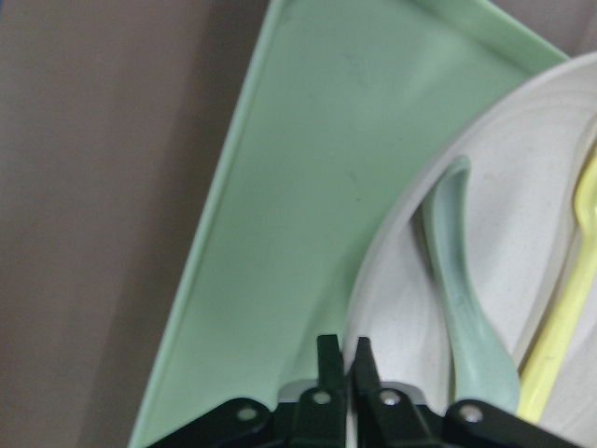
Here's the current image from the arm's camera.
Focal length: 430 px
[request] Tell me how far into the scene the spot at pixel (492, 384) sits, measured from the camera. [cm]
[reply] 18.7
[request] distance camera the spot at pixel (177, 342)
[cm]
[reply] 17.9
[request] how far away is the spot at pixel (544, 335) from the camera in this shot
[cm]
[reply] 20.3
